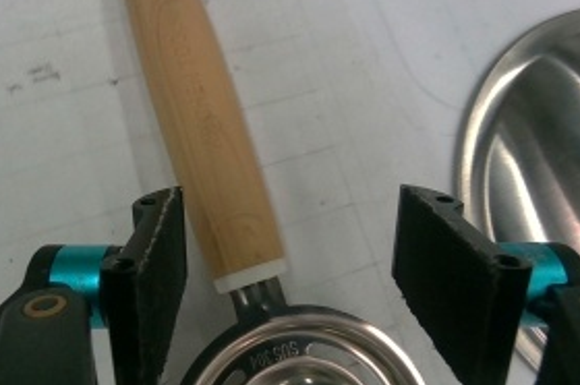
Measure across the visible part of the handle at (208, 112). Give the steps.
Actual size: about 2.2 cm
Edge pixels: (162, 128), (239, 103)
Size in pixels = sqrt((239 - 162)^2 + (128 - 103)^2) = 81 px
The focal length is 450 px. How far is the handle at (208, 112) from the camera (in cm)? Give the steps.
Depth = focal length * actual size / size in pixels = 450 * 2.2 / 81 = 12.2 cm
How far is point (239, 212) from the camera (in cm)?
11.6
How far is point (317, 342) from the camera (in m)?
0.121
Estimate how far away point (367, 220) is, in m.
0.139
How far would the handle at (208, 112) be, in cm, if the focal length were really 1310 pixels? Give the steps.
Depth = focal length * actual size / size in pixels = 1310 * 2.2 / 81 = 35.6 cm
